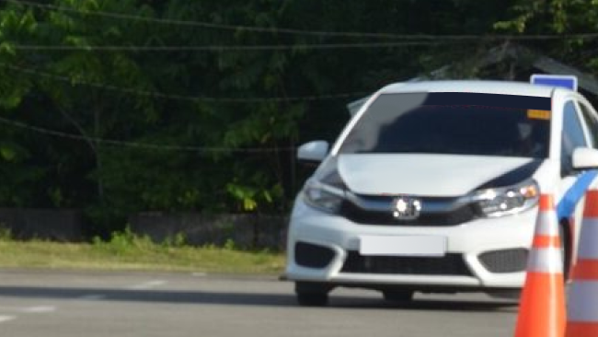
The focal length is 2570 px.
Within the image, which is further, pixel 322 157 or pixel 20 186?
pixel 20 186

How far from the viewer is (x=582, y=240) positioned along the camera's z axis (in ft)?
29.6

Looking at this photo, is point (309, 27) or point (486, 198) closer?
point (486, 198)

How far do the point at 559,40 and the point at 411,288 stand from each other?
29051mm

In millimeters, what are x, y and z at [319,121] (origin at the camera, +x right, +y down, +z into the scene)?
(442, -1010, 55027)

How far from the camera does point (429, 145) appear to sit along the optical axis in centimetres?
1899

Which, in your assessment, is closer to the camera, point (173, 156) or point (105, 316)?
point (105, 316)

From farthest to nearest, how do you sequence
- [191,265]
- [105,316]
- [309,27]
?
[309,27] → [191,265] → [105,316]

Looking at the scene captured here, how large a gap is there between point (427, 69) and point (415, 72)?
2.24 metres

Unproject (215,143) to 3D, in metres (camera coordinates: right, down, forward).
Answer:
(-1.75, -0.53, 54.62)

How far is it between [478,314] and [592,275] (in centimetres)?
1019

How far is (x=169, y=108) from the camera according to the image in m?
57.1

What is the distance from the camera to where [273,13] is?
55177 millimetres

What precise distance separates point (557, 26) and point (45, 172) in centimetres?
1704

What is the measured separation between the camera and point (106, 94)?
57589 millimetres

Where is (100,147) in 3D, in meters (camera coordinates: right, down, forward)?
(-4.37, -0.45, 57.32)

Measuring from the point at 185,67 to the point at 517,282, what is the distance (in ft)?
127

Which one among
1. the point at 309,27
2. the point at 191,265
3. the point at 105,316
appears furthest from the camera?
the point at 309,27

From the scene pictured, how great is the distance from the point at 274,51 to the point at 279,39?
0.75 meters

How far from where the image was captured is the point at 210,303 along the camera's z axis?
19904mm

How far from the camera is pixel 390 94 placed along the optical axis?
1975 centimetres

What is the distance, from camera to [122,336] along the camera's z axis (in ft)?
49.3

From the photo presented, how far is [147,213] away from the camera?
2228 inches
